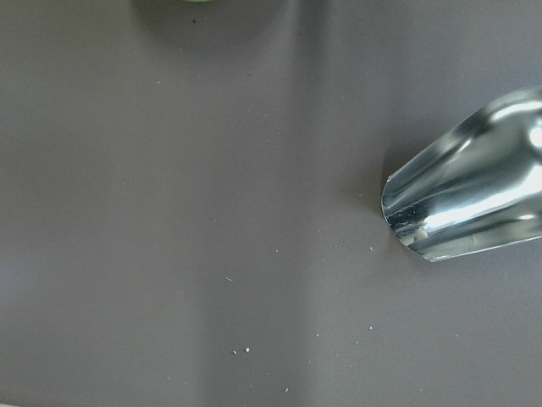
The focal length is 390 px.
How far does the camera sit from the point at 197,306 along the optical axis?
33.1cm

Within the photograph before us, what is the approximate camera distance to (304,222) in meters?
0.316

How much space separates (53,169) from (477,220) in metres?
0.349

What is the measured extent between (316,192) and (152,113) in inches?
6.05

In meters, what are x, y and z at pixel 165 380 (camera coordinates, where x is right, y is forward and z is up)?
(-0.092, 0.337, -0.153)

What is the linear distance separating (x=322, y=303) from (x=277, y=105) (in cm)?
16.4

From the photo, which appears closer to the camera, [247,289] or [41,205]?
[247,289]

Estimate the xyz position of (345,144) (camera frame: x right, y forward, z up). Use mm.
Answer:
(58, 310, 46)

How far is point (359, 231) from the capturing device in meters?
0.311

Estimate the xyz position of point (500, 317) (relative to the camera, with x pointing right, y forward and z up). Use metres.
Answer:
(0.174, 0.297, -0.088)

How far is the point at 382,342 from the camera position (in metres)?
0.310

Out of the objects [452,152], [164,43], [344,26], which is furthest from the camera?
[164,43]

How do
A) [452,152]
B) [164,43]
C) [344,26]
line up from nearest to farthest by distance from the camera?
[452,152] < [344,26] < [164,43]

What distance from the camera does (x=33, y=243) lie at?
1.150 ft

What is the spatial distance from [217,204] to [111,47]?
0.164 meters

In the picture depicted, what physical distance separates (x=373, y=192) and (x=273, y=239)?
8.8cm

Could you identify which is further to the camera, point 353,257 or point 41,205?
point 41,205

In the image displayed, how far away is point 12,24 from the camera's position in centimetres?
34.8

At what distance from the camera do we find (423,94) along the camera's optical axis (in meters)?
0.301

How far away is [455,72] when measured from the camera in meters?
0.297

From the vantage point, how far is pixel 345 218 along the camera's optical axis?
0.312 metres

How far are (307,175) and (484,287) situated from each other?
160 mm

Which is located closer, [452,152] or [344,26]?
[452,152]
